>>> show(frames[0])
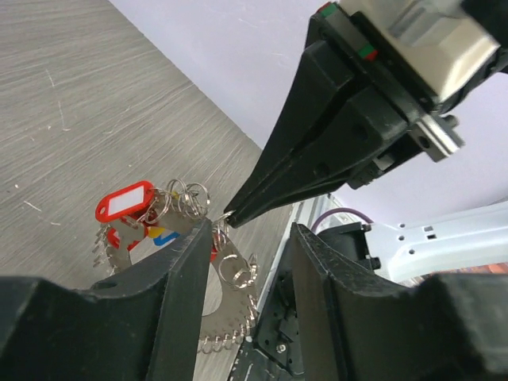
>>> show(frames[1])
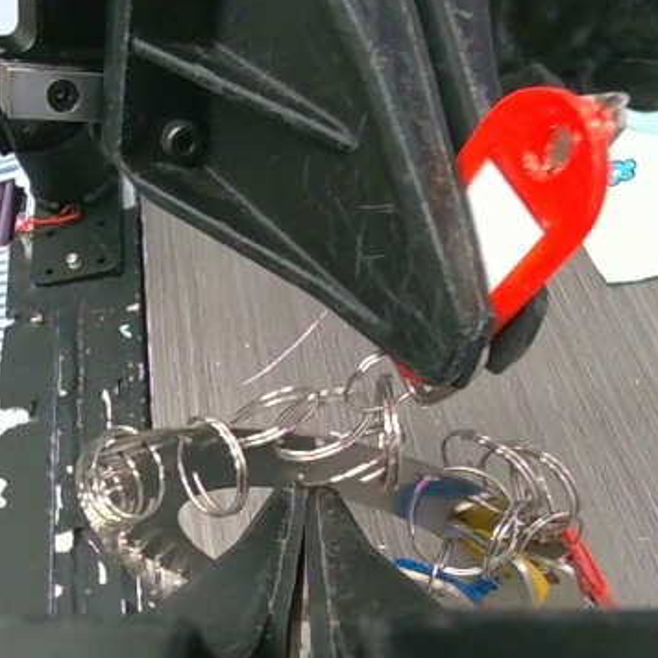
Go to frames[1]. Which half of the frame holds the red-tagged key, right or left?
right
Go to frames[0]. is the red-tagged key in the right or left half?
left
